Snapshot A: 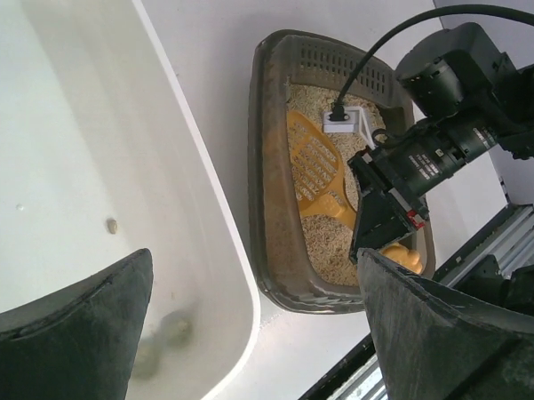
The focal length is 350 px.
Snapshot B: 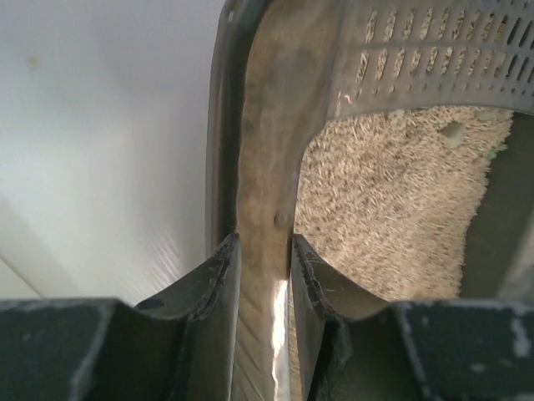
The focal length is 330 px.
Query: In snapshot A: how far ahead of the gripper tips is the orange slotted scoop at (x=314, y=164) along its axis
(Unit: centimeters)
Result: 22.5
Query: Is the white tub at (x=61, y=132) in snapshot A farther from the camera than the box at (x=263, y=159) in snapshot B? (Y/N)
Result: Y
